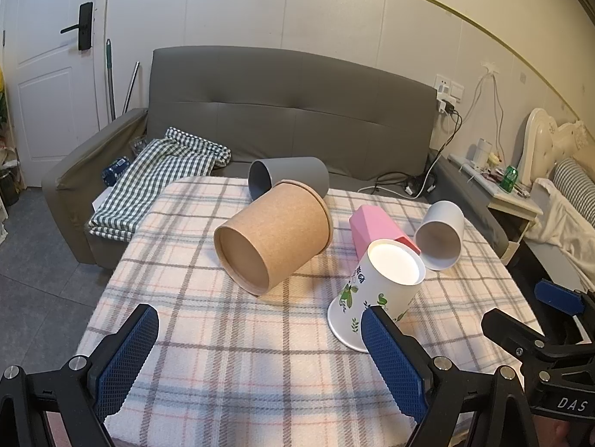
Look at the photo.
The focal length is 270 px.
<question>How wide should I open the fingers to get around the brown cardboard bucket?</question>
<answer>approximately 7.2 cm</answer>
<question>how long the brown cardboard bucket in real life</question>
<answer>approximately 11.6 cm</answer>
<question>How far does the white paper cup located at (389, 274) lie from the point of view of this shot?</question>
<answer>approximately 17.7 cm</answer>
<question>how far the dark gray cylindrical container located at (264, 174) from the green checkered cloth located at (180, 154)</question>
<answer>approximately 59.7 cm</answer>
